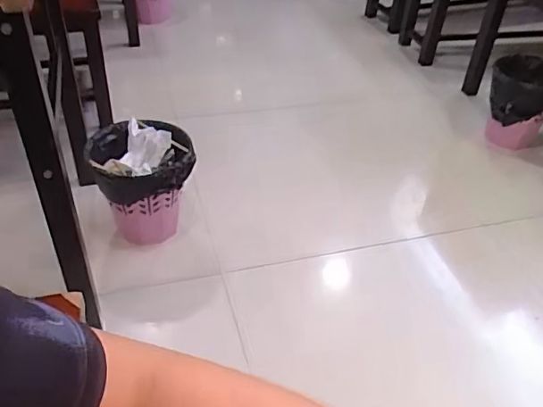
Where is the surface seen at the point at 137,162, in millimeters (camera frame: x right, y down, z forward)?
(-354, -108, 1366)

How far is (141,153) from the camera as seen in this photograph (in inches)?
53.46

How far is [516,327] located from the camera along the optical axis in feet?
5.466

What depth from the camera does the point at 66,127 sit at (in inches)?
64.97

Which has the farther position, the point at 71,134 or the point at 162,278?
the point at 71,134

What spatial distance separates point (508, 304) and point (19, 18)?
157.8 centimetres

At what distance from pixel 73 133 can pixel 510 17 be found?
6.992 ft

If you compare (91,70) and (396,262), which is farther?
(91,70)

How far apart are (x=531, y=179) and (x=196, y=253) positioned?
118.5cm

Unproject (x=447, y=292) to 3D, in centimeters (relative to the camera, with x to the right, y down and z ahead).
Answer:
(57.6, 29.0, 168.1)

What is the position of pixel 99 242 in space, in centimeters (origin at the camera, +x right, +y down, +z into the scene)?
(-49.4, 11.2, 148.0)

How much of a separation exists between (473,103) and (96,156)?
170.9 centimetres

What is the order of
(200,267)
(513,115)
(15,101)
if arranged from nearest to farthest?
1. (15,101)
2. (200,267)
3. (513,115)

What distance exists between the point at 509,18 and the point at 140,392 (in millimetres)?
2736

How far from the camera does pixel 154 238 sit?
59.97 inches

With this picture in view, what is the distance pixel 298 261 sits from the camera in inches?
56.63

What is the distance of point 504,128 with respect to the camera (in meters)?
1.879

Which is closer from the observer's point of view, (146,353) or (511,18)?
(146,353)

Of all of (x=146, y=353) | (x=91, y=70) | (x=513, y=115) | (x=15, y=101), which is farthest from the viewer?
(x=91, y=70)

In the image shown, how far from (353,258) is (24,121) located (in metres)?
1.015

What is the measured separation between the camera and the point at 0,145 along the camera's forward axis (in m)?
1.649

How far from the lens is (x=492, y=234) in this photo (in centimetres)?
161.2

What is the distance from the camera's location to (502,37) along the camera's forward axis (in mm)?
2463
